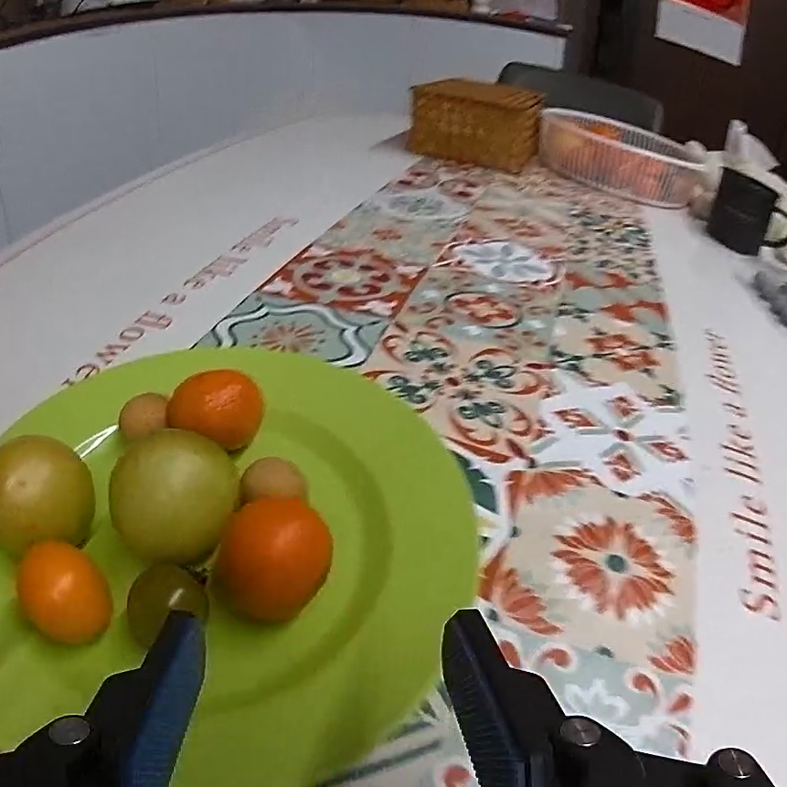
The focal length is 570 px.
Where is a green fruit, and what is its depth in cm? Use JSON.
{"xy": [175, 487], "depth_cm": 18.6}
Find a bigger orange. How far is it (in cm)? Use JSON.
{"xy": [271, 566], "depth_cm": 17.2}
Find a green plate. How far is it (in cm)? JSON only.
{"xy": [303, 697], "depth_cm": 16.7}
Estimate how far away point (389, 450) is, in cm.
23.9
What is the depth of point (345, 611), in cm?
19.7
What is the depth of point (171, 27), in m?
1.045
